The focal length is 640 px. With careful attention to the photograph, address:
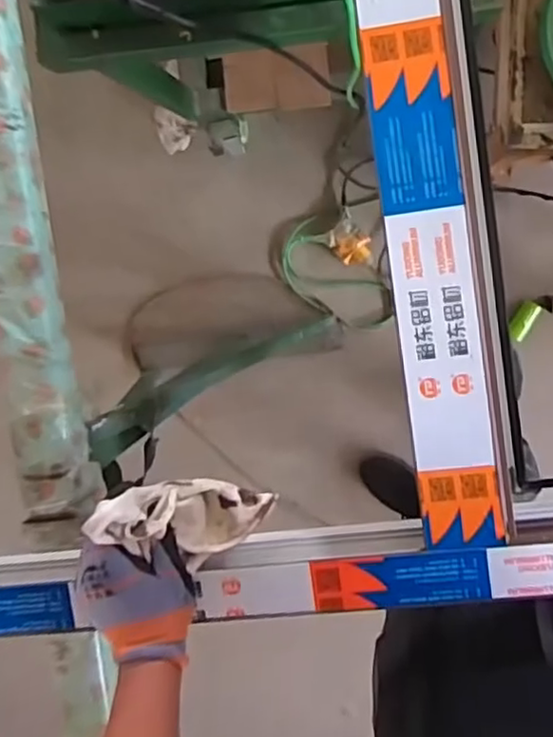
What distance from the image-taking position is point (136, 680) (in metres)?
0.57

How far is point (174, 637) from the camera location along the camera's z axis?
23.19 inches

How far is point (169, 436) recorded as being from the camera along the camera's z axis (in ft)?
4.79

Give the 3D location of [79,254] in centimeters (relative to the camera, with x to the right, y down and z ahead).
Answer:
(-43.3, -25.8, 143.4)

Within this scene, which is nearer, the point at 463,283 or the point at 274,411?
the point at 463,283

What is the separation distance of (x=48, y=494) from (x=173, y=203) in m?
0.96

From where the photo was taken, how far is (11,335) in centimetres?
65.9

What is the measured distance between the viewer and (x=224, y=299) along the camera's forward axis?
5.315ft

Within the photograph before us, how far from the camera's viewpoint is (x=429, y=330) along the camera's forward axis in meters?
0.52

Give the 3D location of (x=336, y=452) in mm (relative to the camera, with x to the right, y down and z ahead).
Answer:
(152, 203, 1601)

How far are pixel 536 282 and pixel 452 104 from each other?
92.8 centimetres

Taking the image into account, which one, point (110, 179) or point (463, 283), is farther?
point (110, 179)

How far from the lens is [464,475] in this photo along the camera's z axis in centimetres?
54.3

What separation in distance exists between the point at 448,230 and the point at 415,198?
0.125 ft

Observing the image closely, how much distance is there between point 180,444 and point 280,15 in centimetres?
99.8

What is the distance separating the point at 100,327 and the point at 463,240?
3.800 feet

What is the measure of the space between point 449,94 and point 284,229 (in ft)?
3.19

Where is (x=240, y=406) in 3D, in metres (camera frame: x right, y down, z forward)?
(-0.080, 0.085, 1.527)

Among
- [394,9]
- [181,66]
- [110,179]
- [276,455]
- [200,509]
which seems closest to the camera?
[394,9]

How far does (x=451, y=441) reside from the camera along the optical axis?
1.760ft

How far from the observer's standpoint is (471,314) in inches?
20.16

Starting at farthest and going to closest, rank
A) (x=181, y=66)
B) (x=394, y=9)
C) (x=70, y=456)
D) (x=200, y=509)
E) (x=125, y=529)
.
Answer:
(x=181, y=66) → (x=70, y=456) → (x=200, y=509) → (x=125, y=529) → (x=394, y=9)

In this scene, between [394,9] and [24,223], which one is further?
[24,223]
